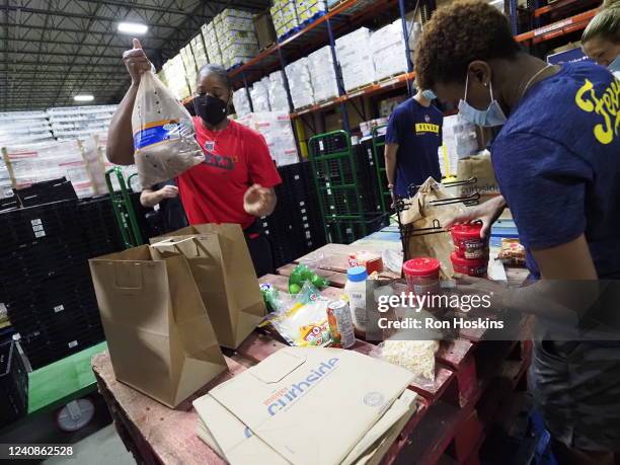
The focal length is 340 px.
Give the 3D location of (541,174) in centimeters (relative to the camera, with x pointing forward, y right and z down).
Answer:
(66, 45, -11)

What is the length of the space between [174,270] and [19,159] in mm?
4832

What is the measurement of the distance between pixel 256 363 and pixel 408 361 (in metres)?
0.45

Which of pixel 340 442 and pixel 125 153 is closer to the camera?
pixel 340 442

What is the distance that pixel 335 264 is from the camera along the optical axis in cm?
167

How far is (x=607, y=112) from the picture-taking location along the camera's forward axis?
717 mm

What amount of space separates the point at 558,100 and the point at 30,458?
3150mm

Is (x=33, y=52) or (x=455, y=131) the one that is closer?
(x=455, y=131)

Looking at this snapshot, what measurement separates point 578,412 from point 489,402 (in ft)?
1.35

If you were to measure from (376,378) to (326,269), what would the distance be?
86cm

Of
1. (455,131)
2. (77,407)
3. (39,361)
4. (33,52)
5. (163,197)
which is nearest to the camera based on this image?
(163,197)

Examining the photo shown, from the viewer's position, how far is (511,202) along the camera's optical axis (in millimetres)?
736

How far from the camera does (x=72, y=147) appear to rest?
15.0 ft

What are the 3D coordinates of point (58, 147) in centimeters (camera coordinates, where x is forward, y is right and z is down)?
(446, -335, -113)

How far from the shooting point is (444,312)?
0.97 meters

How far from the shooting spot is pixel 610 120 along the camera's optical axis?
718mm

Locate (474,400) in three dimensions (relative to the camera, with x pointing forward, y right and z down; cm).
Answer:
(101, 50, 51)

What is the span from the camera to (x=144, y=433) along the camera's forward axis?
82 cm

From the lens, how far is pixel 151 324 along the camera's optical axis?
89 cm

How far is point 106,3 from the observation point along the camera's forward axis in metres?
8.87

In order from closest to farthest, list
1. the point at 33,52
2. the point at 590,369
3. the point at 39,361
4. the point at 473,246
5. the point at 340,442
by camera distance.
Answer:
the point at 340,442, the point at 590,369, the point at 473,246, the point at 39,361, the point at 33,52

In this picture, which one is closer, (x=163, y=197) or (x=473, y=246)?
(x=473, y=246)

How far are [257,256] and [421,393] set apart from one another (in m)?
1.29
